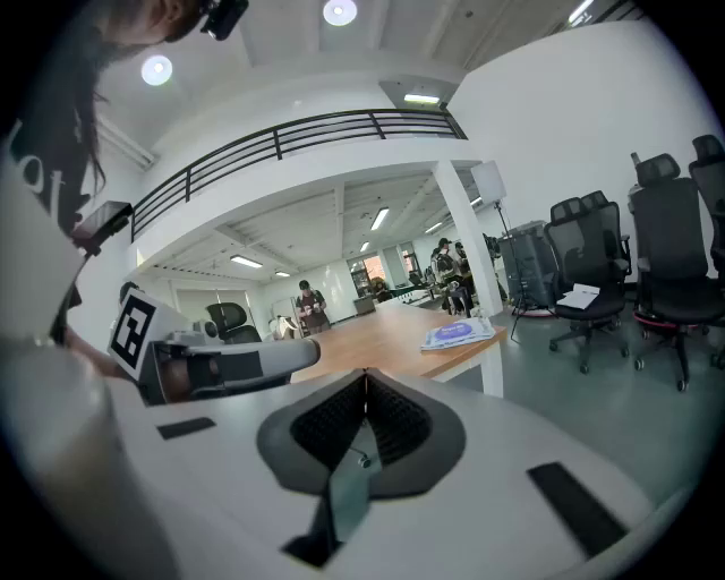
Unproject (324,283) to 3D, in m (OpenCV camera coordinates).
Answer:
(-1.243, -0.065, 5.399)

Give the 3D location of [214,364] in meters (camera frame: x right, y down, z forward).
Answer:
(-0.094, 0.050, 0.083)

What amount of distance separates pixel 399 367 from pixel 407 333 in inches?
10.39

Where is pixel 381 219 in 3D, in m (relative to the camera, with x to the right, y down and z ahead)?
(0.427, -1.590, 3.911)

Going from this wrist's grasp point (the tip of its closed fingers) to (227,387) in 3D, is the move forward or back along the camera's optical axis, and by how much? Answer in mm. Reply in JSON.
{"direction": "back", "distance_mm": 22}

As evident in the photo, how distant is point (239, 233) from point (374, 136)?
2.88 metres

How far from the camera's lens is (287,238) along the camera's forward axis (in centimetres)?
381.3

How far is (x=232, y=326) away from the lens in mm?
968

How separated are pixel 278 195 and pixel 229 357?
232.9 cm

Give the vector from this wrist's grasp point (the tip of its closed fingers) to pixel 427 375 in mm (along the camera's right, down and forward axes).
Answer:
(175, 181, 294)

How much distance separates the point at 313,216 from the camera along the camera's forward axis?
10.585 feet

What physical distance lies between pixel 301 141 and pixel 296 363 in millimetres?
3026

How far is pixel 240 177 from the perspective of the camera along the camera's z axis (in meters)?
1.71

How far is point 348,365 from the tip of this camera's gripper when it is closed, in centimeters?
55.3

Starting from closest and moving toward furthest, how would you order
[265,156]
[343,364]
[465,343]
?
[465,343] < [343,364] < [265,156]

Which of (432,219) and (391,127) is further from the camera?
(432,219)

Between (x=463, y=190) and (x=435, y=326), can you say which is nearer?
(x=435, y=326)

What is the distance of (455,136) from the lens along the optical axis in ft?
7.55

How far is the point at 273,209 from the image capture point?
8.107ft

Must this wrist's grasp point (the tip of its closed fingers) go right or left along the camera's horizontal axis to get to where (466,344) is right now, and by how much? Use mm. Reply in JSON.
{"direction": "right", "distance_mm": 316}

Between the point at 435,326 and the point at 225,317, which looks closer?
the point at 435,326

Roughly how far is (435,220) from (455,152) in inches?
111.37

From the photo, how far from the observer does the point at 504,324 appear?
1724mm

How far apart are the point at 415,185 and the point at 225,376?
395.2 centimetres

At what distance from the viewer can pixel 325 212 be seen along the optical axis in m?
3.20

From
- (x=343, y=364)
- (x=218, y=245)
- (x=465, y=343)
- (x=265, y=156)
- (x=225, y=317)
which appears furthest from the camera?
(x=218, y=245)

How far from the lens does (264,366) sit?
98 mm
